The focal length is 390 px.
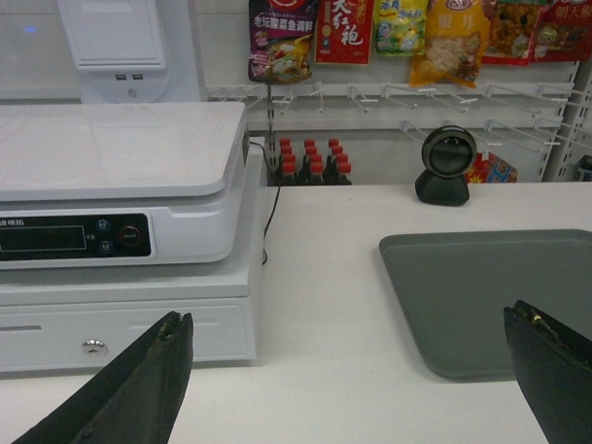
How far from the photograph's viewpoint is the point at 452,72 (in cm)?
104.8

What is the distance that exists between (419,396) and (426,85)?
0.948 m

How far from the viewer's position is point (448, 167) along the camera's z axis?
0.685 metres

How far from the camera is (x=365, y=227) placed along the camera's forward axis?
25.00 inches

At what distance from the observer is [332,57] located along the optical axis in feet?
3.423

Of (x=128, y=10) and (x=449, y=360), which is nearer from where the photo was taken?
(x=449, y=360)

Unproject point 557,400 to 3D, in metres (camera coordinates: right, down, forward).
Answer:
(0.057, 0.039, 0.082)

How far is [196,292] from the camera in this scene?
1.107 ft

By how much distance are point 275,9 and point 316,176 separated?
16.80 inches

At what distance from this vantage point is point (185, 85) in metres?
0.617

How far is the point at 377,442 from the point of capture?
31.8 centimetres

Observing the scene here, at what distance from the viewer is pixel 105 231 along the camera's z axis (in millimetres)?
311

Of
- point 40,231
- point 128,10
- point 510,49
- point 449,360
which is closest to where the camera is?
point 40,231

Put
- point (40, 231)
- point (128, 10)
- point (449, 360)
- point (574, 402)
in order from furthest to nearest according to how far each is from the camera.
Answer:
point (128, 10) > point (449, 360) > point (40, 231) > point (574, 402)

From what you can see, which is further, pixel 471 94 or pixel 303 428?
pixel 471 94

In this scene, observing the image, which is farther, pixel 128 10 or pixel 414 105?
pixel 414 105

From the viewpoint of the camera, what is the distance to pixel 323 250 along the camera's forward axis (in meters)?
0.579

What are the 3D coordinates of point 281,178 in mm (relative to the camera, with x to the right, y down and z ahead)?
(-34, -106, 971)

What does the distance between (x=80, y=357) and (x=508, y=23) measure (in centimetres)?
117.4

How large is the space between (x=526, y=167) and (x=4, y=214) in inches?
53.41

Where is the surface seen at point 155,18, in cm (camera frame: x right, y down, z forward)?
(-18.7, -27.0, 53.9)

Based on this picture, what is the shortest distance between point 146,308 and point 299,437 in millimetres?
170

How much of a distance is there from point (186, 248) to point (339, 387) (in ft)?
0.629
